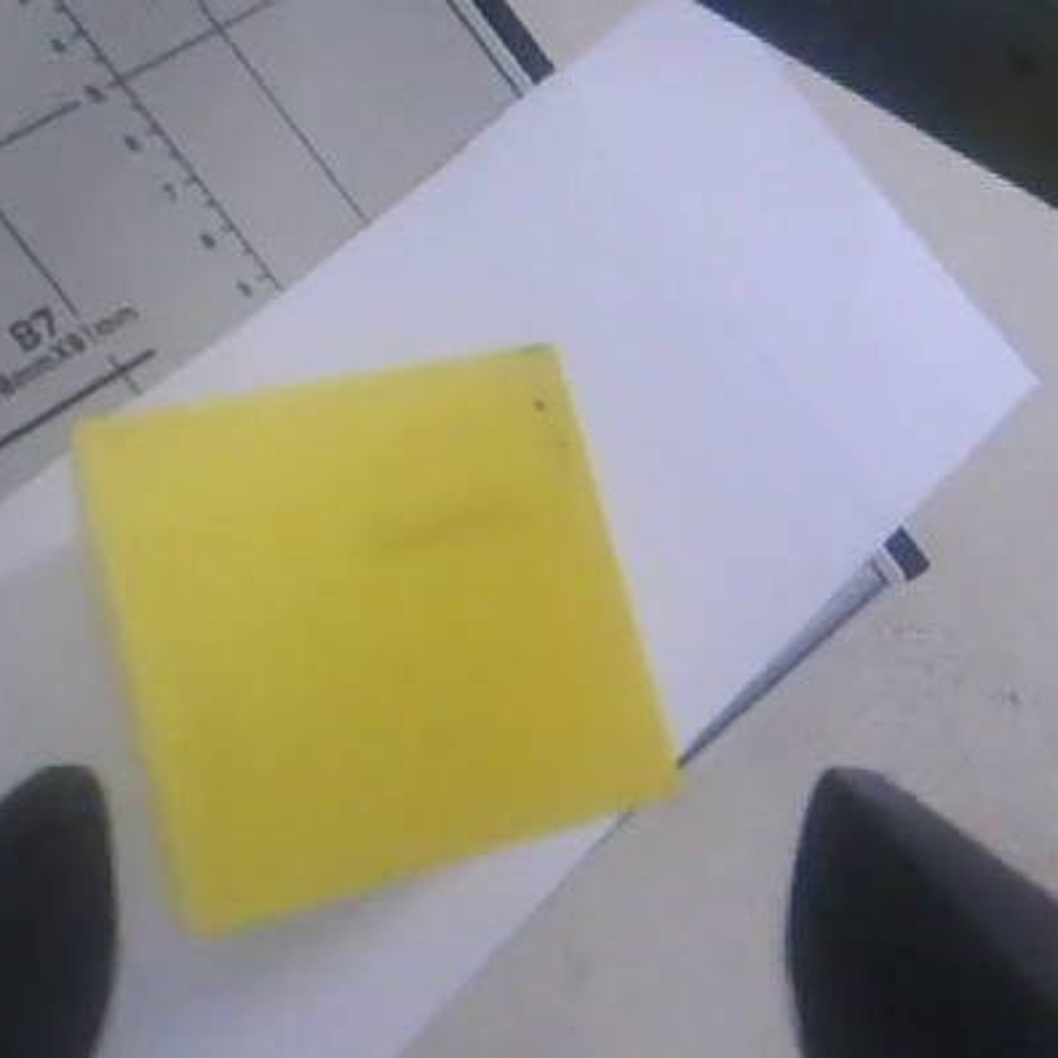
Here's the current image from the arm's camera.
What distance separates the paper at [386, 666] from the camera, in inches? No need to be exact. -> From the viewpoint of this photo, the paper at [386, 666] is 6 inches away.
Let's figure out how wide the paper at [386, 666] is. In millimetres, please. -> To fit around the paper at [386, 666], the fingers should spread 61 millimetres.
